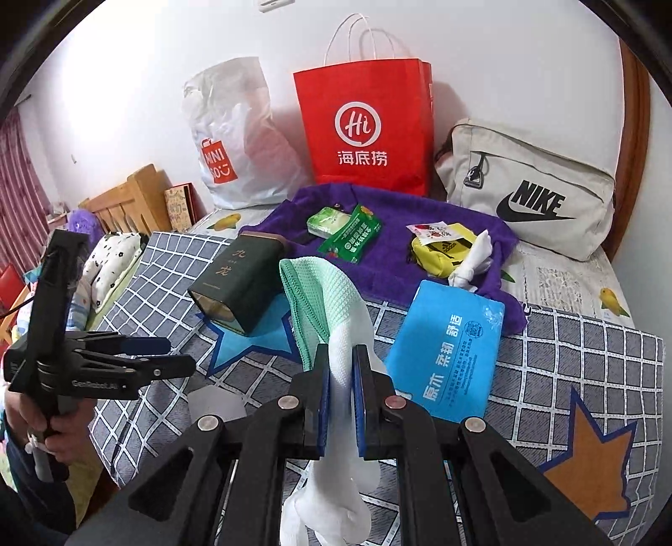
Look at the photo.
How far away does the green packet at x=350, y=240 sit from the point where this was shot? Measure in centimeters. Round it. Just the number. 36
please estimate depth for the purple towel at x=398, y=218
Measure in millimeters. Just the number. 419
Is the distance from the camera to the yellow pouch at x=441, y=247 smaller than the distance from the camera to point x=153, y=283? Yes
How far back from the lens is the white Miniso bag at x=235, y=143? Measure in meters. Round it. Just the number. 0.39
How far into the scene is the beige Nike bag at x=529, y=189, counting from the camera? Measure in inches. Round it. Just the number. 12
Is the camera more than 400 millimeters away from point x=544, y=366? No
